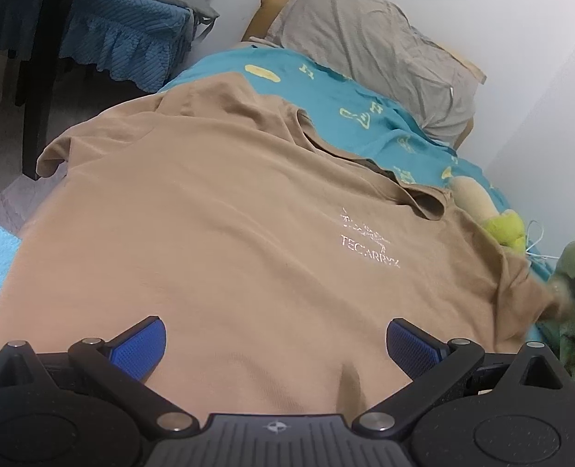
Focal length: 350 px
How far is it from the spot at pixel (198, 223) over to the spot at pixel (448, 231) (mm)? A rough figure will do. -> 321 mm.
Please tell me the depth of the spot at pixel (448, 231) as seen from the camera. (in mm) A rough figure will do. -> 402 mm.
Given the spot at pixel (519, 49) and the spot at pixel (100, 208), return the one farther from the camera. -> The spot at pixel (519, 49).
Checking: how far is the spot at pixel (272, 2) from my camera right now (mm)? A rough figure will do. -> 887 mm.
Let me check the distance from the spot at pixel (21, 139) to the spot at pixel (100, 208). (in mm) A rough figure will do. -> 853 mm.
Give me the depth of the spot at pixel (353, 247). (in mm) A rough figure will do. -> 280 mm.
